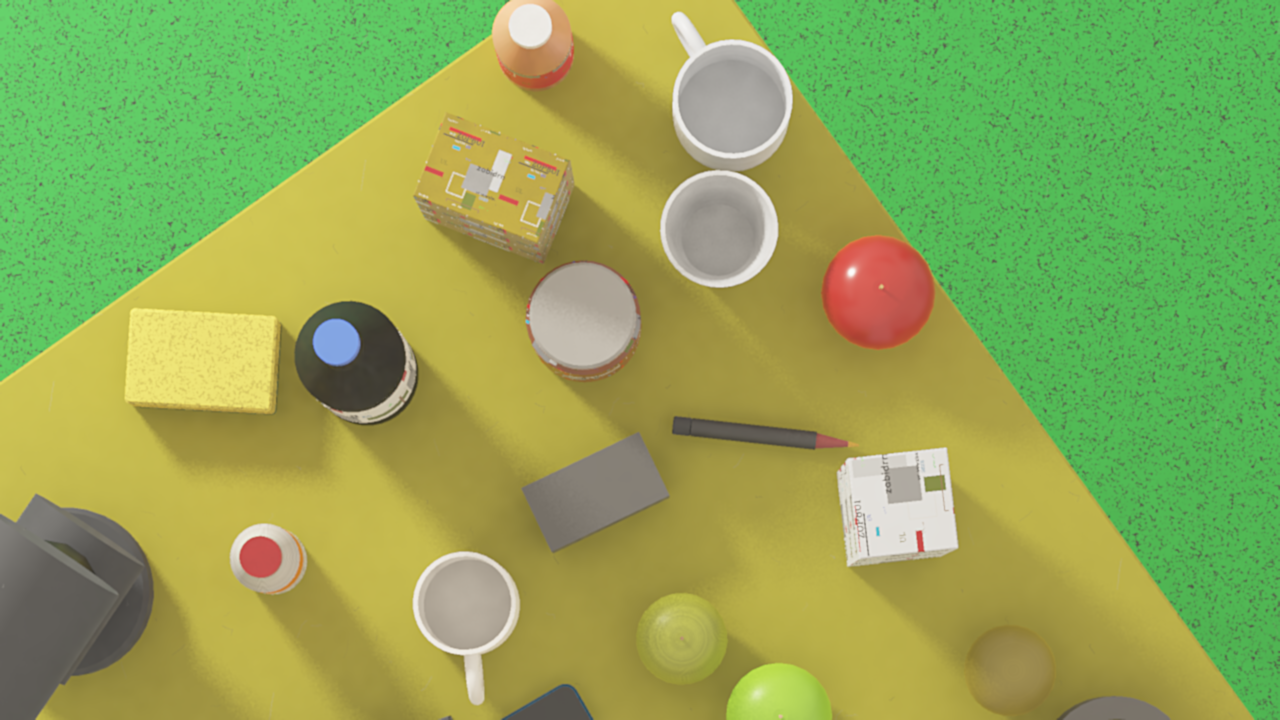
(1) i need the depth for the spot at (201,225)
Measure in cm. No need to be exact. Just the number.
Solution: 395
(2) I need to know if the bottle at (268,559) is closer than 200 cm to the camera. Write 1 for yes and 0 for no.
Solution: 0
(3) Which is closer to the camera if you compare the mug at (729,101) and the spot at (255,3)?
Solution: mug at (729,101)
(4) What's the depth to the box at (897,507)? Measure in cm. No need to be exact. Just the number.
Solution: 295
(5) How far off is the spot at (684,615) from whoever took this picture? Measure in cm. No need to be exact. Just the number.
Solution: 308
